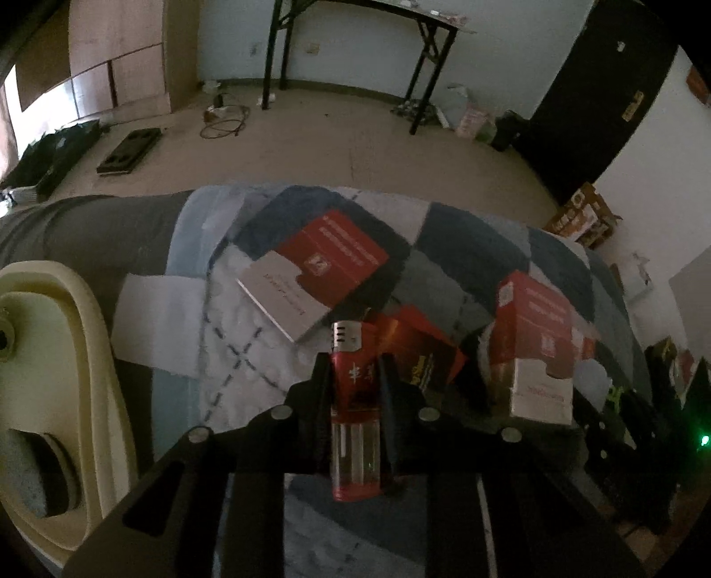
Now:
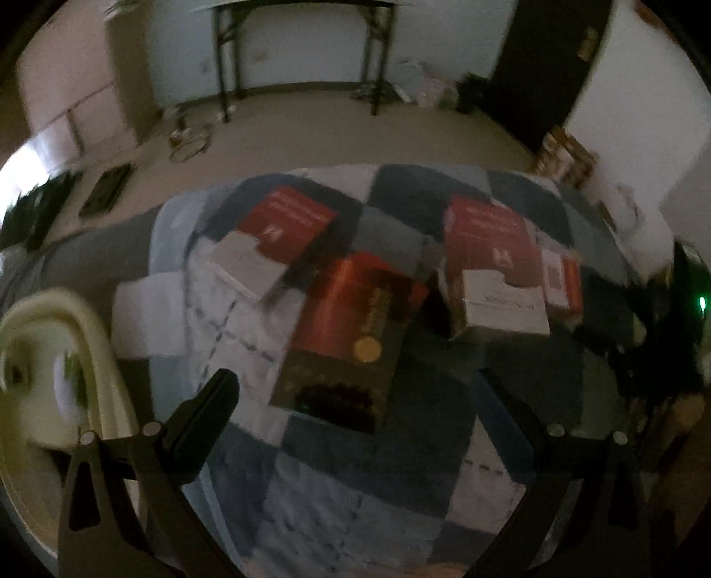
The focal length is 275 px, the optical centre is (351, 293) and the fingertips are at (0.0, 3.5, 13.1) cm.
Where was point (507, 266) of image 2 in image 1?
[550, 356]
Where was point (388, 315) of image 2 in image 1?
[428, 384]
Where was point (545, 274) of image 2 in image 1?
[574, 360]
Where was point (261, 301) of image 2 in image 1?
[294, 342]
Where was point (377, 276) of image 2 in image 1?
[422, 341]
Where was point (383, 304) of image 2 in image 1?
[425, 373]
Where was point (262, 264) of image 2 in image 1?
[301, 299]
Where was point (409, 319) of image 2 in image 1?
[447, 388]
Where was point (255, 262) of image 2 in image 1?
[293, 294]
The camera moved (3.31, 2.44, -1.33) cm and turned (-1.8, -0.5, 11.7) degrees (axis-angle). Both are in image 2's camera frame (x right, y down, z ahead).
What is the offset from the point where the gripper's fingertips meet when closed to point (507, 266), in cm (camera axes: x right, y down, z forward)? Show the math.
Match in image 1: (550, 356)
Lens distortion: too large to triangulate
Depth ≈ 14.0 cm
Right of the camera ≈ 9.0 cm
Down from the camera ≈ -1.5 cm
Offset = (right, down, depth) - fingertips = (9.0, -1.5, 14.0) - (0.0, 3.5, 13.1) = (9.0, -5.0, 0.9) cm
Would the fingertips close on that exact spot? no
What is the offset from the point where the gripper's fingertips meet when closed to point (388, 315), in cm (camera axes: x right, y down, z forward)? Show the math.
Match in image 1: (428, 384)
Lens distortion: too large to triangulate
Depth ≈ 16.6 cm
Right of the camera = (x - centre x) · depth / focal length = (388 - 351) · 16.6 / 275 = 2.2 cm
Down from the camera = (y - centre y) · depth / focal length = (315 - 293) · 16.6 / 275 = 1.3 cm
Offset = (right, down, depth) - fingertips = (2.2, 1.3, 16.6) - (0.0, 3.5, 13.1) = (2.2, -2.2, 3.5) cm
Would the fingertips close on that exact spot? no
